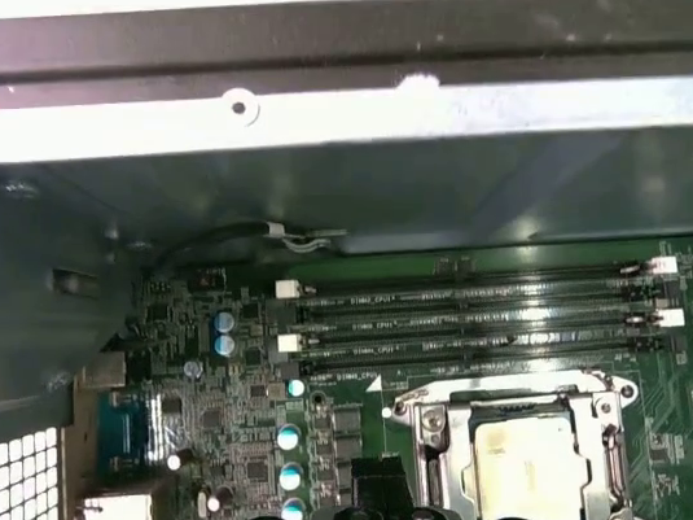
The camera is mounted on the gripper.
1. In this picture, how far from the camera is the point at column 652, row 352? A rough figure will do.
21 cm
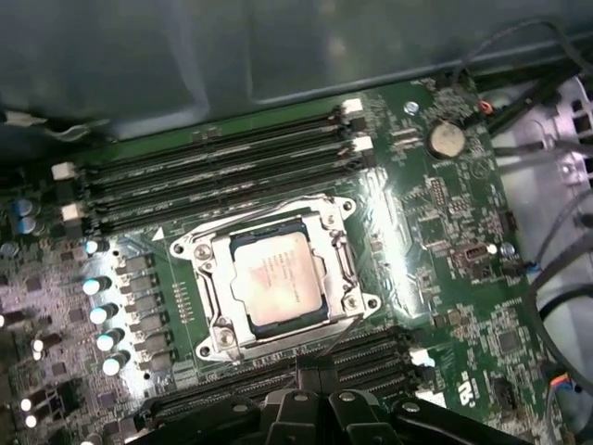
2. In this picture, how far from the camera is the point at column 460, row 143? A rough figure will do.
21 cm
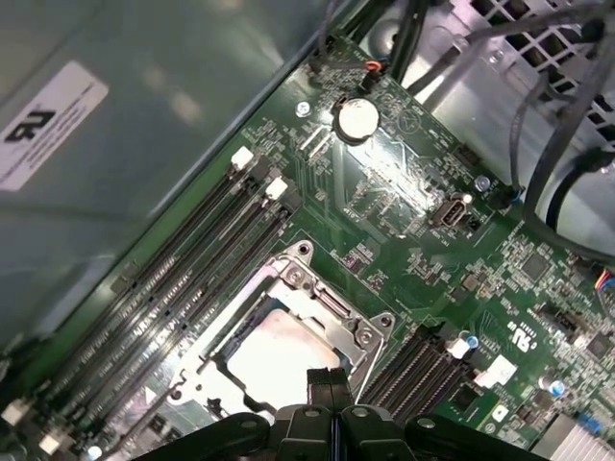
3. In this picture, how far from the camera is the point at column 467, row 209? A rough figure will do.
20 cm
